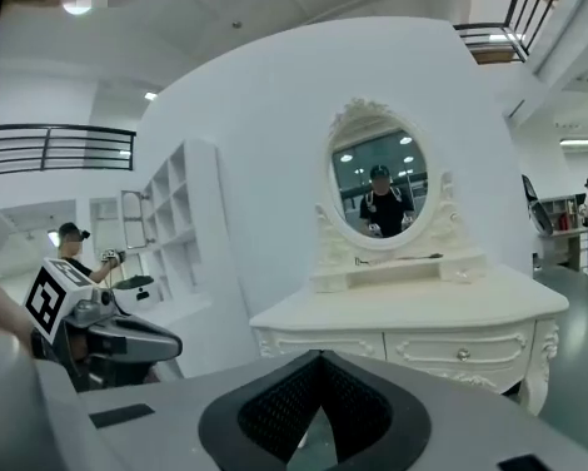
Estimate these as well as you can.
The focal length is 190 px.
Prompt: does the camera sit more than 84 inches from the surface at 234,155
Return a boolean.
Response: False

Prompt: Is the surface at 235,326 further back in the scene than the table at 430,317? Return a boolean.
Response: True

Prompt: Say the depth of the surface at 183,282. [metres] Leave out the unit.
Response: 1.598

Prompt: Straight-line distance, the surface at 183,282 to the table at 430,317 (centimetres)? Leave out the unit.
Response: 183.2

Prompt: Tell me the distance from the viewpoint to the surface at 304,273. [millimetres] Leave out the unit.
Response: 985

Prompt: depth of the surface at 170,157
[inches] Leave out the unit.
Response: 51.3

